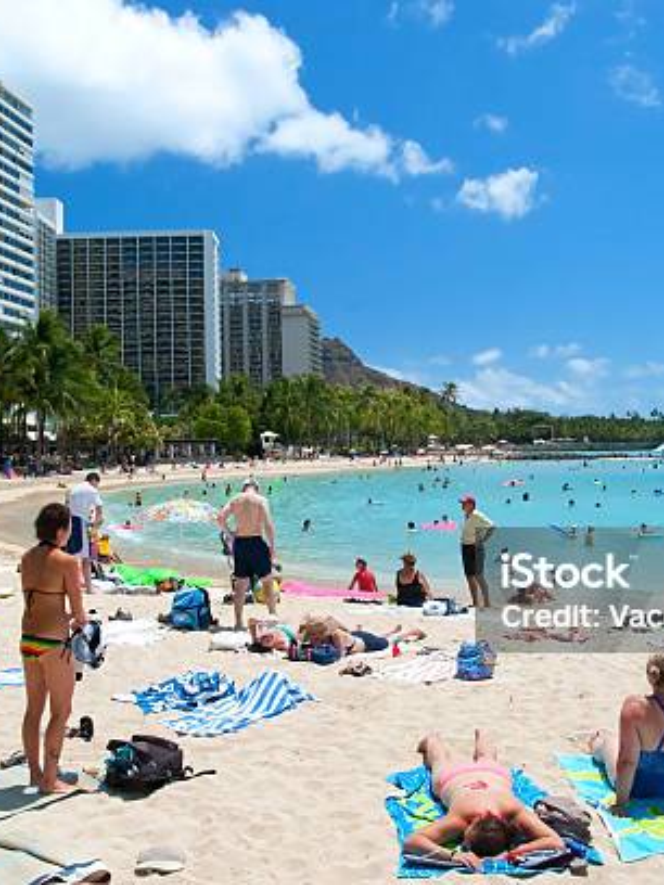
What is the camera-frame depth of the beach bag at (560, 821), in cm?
441.4
